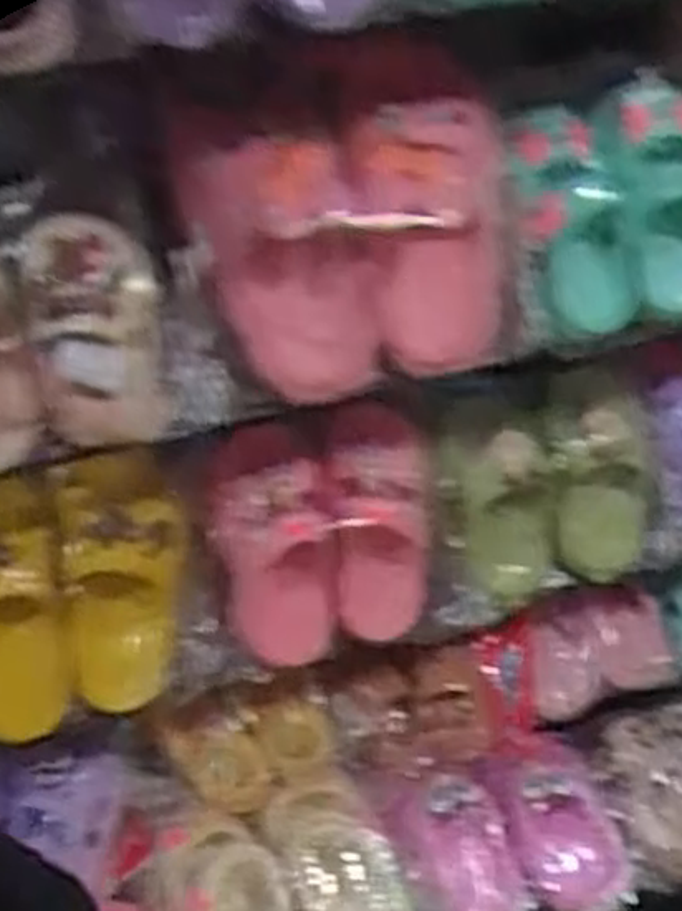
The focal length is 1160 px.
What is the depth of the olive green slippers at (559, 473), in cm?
96.3
